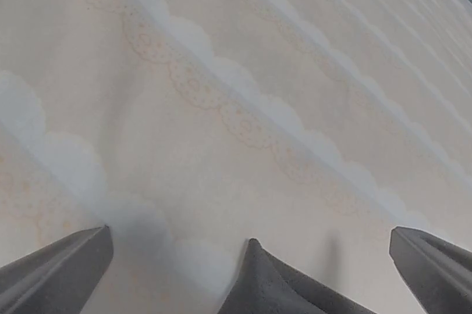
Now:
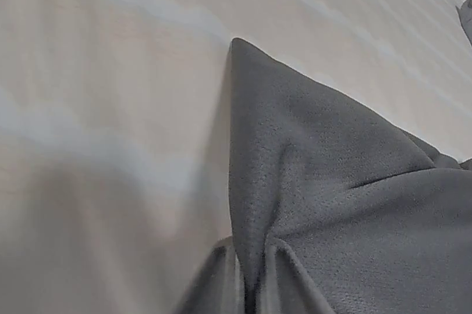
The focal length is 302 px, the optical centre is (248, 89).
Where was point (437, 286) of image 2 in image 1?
out of view
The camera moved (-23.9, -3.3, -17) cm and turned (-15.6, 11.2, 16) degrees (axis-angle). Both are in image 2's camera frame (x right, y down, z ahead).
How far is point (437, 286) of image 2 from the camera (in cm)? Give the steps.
Same point in image 1: out of view, so can't triangulate
Estimated depth ≈ 15.1 cm
